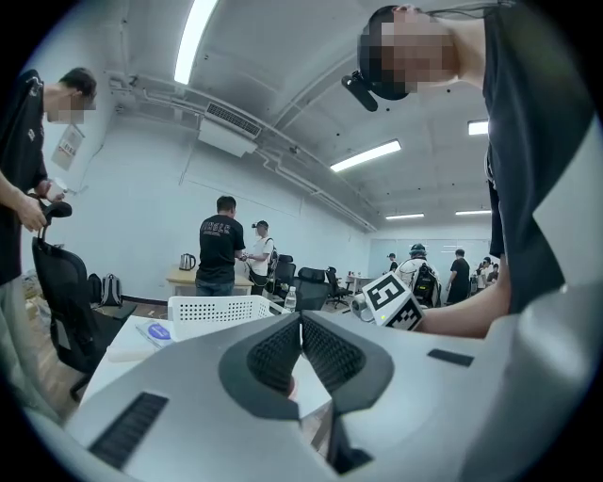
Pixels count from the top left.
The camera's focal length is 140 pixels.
What's the z-distance of the basket at (219, 312) from the camera, in meters? Answer in a sentence.
I'd estimate 0.5 metres.
Which is farther from the spot the photo was taken from, the spot at pixel (301, 265) or the spot at pixel (181, 276)? Answer in a sentence.
I think the spot at pixel (301, 265).
Does the spot at pixel (394, 247) lie farther from the camera than the spot at pixel (323, 126)? Write 1 for yes and 0 for no.
1
Estimate the true distance between the basket at (219, 312) and the spot at pixel (301, 265). Measure in meters. Answer in a sentence.
The distance is about 3.2 metres.
If I'm looking through this camera, how far away is the spot at pixel (366, 120), in meters? Tell me briefly.
Around 2.0 metres.
Distance of the spot at pixel (228, 182) from the lens, in meters? Answer in a sentence.
The spot at pixel (228, 182) sits about 2.5 metres away.
Depth of the spot at pixel (370, 129) from the viewer, in meters? Tell me briefly.
Roughly 2.2 metres from the viewpoint.
Find the real distance, not the image one, between the spot at pixel (394, 247) and the spot at pixel (370, 129). Measure in meters. Tell me briefly.
Around 4.2 metres, point to point.
